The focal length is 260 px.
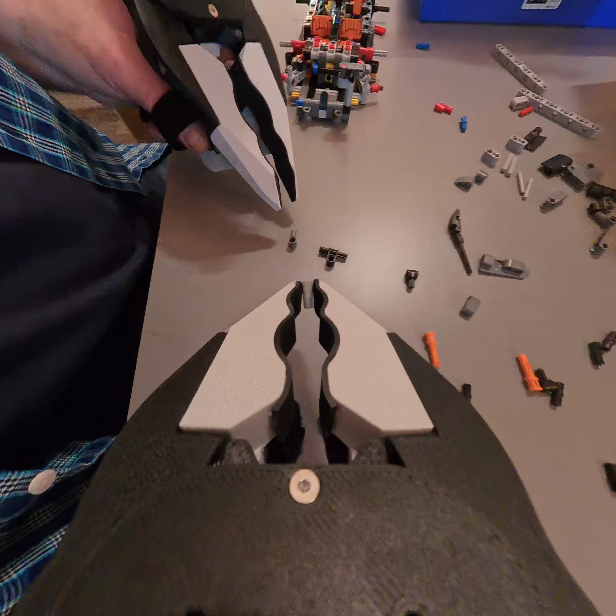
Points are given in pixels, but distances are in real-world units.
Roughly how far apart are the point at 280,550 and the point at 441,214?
0.26 metres

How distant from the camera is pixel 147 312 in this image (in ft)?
0.67

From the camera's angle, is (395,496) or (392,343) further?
(392,343)

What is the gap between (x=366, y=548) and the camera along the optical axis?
0.04m

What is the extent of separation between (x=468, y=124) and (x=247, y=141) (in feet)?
0.79

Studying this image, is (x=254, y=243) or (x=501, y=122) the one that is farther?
(x=501, y=122)

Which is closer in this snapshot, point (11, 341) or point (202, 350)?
point (202, 350)

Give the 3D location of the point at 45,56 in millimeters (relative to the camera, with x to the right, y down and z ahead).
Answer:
(-176, -168, 173)

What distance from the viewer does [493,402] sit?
0.18m

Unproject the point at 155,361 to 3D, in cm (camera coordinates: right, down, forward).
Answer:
(-11.3, 3.9, 19.2)

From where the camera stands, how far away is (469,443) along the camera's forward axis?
0.06 meters

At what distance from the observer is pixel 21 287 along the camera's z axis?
0.484ft

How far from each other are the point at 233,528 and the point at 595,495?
0.757 feet

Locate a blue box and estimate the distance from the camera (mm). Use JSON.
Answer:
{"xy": [500, 12], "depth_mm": 312}

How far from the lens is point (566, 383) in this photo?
0.587 ft

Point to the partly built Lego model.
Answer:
(333, 66)

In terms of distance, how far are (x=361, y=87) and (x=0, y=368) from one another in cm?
36.7

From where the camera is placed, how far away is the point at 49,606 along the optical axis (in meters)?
0.04

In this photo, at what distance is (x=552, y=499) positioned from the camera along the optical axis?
156mm
